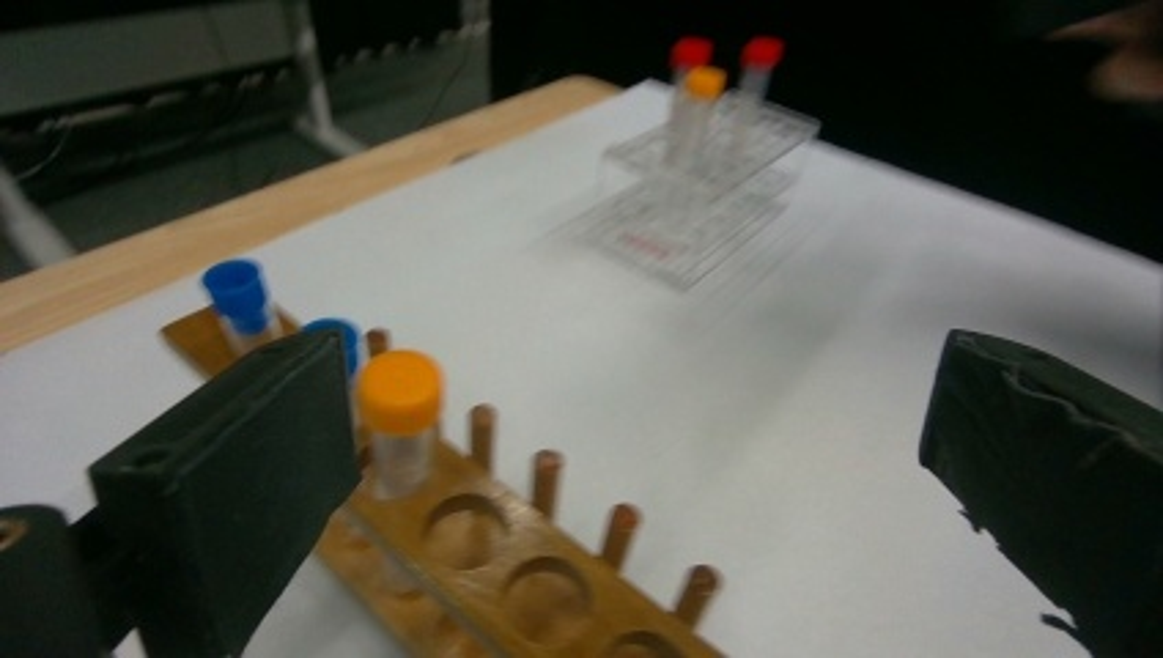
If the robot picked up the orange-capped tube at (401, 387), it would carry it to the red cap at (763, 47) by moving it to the right in the frame.
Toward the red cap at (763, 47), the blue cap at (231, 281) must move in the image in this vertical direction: up.
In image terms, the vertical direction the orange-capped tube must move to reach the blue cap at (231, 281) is up.
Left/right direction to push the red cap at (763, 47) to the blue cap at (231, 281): left.
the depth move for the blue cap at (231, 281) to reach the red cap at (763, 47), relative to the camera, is farther
